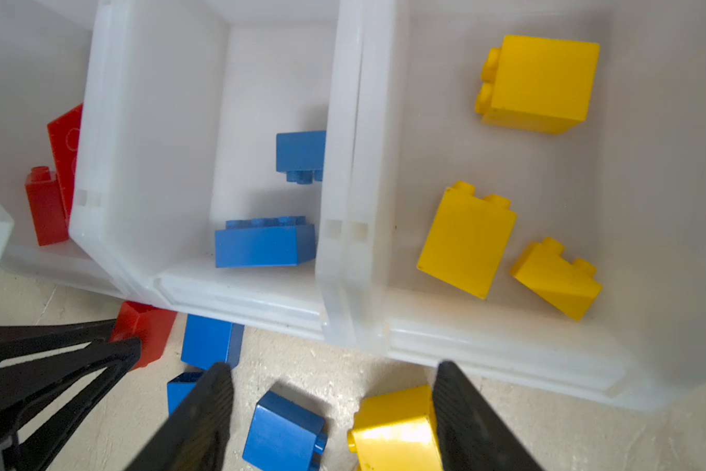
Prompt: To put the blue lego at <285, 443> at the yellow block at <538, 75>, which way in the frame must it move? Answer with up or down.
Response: Up.

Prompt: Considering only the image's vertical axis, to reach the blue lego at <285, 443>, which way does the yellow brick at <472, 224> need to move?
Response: Down.

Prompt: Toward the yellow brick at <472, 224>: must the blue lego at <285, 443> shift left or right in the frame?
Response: Right.

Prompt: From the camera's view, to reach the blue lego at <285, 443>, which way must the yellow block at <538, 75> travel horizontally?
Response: Left.

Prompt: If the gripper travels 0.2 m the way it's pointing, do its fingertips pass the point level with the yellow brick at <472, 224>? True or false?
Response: True.

